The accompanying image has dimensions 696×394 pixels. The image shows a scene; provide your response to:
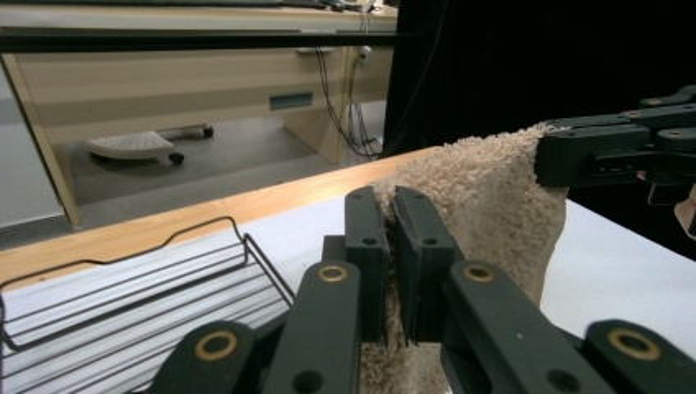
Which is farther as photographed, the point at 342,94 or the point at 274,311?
the point at 342,94

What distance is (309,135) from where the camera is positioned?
204.0 cm

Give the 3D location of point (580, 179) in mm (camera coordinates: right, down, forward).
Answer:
(98, -7, 149)

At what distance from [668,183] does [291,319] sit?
6.40 inches

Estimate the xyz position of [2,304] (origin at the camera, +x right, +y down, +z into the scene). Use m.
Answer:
(-0.298, 0.092, 0.306)

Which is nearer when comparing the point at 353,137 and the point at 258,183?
the point at 258,183

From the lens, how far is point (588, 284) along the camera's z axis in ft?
1.385

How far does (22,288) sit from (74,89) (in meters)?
1.040

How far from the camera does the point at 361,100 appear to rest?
1.778m

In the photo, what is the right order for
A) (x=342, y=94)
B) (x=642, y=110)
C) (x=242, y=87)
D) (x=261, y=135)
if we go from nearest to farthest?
(x=642, y=110) < (x=242, y=87) < (x=342, y=94) < (x=261, y=135)

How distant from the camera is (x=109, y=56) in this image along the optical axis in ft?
3.691

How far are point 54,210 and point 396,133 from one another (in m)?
1.339

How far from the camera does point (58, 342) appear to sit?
295 mm

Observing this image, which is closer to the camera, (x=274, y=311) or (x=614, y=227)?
(x=274, y=311)

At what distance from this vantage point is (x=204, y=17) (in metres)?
1.185

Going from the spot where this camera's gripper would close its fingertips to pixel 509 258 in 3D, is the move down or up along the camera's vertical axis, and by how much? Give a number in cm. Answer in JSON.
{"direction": "down", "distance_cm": 2.0}

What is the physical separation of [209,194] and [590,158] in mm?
1573

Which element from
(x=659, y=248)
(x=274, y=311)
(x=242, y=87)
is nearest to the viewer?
(x=274, y=311)

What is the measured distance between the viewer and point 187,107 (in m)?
1.341

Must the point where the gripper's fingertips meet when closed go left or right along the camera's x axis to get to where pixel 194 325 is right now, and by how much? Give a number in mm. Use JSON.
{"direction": "left", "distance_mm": 150}

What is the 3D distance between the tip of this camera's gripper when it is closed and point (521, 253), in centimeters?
8.5

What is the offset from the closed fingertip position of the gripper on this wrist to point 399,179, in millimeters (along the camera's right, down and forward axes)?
(8, -13, 10)

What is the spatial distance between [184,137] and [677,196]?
2134 millimetres

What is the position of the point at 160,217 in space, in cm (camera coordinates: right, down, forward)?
(-25.1, 2.7, 47.3)

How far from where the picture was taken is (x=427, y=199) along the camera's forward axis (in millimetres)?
100

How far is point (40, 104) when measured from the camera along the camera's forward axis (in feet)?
3.528

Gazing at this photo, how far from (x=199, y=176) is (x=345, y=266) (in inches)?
68.32
